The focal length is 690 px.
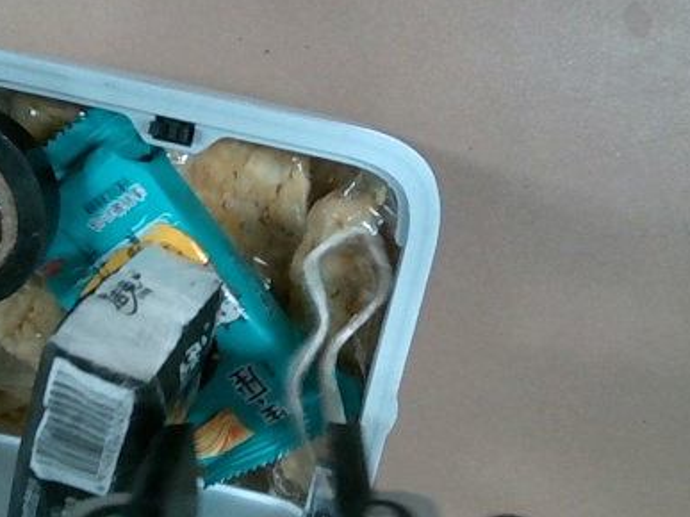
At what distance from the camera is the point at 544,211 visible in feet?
0.991

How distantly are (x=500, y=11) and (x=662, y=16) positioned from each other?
6.6 centimetres

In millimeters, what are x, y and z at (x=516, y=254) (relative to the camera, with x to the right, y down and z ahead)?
(74, -2, 307)

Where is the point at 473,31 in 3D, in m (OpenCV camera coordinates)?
(0.053, -0.094, 0.283)

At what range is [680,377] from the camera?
32.1 cm

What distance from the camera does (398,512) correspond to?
0.123 m

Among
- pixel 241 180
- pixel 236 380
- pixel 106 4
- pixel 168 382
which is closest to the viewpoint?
pixel 168 382

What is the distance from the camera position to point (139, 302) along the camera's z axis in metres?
0.162

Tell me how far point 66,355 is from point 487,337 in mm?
214

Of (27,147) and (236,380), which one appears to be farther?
(236,380)

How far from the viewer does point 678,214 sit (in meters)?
0.302

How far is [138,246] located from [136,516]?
0.275 feet

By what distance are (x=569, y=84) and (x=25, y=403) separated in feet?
0.791

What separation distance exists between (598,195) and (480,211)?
1.99 inches

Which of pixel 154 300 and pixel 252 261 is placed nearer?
pixel 154 300

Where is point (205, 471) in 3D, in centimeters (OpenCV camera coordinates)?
(-4.2, 6.4, 21.2)

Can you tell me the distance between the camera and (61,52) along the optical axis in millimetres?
284

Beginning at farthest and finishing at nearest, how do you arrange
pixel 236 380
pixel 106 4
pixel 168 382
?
pixel 106 4 → pixel 236 380 → pixel 168 382

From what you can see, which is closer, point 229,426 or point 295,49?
point 229,426

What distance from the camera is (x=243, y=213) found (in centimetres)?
24.3

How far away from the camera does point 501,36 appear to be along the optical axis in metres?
0.284

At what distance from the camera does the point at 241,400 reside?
20.1 centimetres

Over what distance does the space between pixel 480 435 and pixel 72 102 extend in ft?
0.774
